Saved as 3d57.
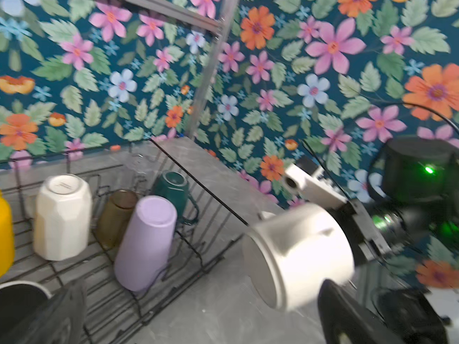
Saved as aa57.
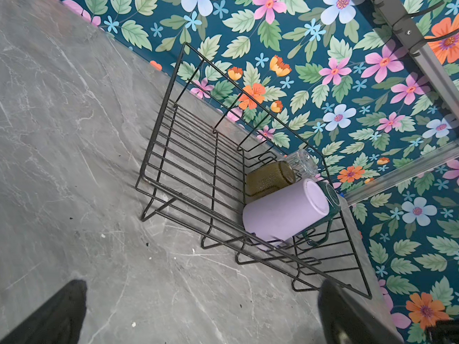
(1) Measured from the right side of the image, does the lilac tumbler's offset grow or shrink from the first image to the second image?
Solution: shrink
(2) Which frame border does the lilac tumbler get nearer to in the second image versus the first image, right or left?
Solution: right
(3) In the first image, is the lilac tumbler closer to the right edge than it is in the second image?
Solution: no
